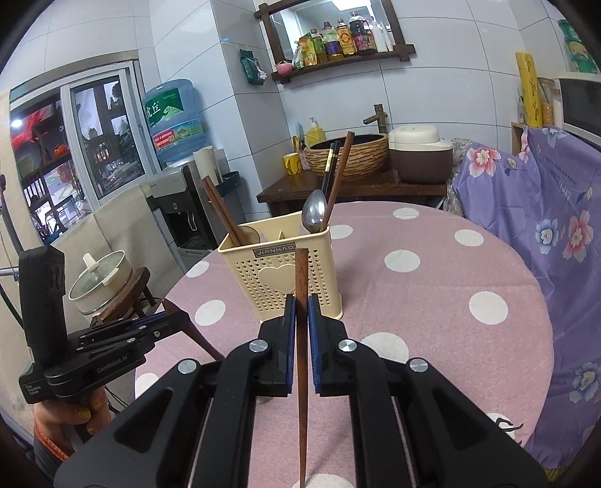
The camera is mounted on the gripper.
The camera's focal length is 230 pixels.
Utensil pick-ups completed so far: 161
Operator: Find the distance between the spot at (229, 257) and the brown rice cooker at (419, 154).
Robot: ~64.6cm
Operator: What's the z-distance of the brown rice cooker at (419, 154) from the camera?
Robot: ~62.2cm
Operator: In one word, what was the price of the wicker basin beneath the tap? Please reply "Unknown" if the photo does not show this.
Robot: Unknown
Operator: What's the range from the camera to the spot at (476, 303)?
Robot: ~26.9cm
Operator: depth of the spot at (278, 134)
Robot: ~115.2cm
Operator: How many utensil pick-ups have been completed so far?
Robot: 161 pick-ups
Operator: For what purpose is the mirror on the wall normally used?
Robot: It is normally used for viewing one's own reflection.
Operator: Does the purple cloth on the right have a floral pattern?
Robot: Yes, the purple cloth is decorated with flowers.
